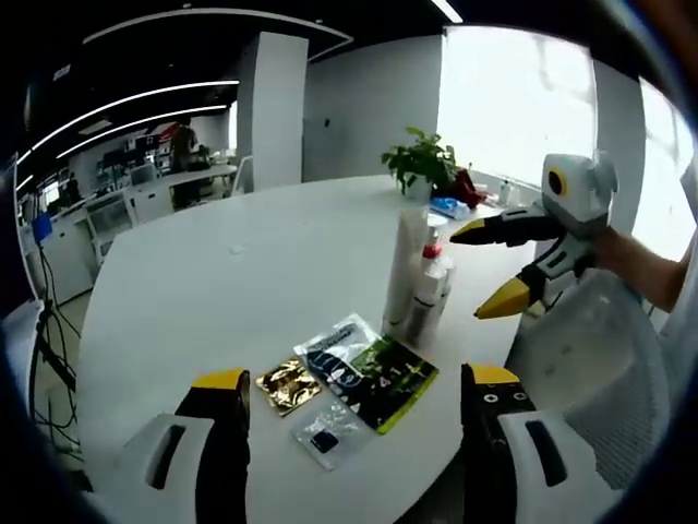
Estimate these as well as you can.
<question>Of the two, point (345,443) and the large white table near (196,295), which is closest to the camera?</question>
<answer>point (345,443)</answer>
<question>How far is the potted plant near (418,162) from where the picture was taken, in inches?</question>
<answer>37.0</answer>
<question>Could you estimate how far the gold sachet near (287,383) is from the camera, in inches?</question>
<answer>9.6</answer>
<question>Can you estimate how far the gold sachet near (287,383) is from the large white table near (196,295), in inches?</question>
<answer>10.4</answer>
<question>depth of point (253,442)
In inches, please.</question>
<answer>6.7</answer>
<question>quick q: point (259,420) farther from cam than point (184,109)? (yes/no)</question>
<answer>no</answer>
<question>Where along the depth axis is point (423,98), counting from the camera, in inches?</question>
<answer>80.7</answer>
